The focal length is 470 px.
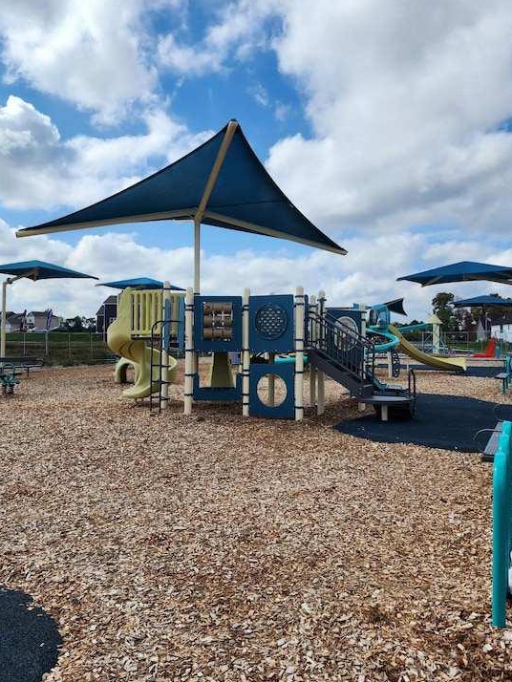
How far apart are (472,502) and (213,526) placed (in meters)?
2.37

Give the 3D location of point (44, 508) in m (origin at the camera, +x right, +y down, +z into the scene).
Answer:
(-1.93, 1.53, 4.38)

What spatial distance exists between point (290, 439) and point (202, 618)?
4454 millimetres

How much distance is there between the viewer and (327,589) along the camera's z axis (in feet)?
9.66

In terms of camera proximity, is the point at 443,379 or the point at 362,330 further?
the point at 443,379

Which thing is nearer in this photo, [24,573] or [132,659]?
[132,659]

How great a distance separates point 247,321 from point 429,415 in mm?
3933

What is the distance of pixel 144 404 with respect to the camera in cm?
993

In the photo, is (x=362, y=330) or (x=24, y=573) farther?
(x=362, y=330)

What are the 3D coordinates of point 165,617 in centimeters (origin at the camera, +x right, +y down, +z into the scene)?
(-50, 153, 268)

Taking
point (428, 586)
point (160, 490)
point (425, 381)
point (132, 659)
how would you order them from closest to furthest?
point (132, 659), point (428, 586), point (160, 490), point (425, 381)

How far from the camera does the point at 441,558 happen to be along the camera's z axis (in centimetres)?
333

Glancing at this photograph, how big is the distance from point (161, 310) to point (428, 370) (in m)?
14.1

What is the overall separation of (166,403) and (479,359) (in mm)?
22643

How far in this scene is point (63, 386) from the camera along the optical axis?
43.5 ft

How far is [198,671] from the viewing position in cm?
223

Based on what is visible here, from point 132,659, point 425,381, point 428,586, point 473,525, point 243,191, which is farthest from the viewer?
point 425,381

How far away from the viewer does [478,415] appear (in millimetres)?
9143

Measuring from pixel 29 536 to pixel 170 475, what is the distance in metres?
1.75

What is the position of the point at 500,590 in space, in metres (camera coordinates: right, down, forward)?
(1.22, 1.25, 2.41)

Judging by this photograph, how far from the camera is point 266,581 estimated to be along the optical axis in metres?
3.07

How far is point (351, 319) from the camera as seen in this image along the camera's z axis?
10775mm

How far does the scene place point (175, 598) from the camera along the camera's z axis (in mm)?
2879
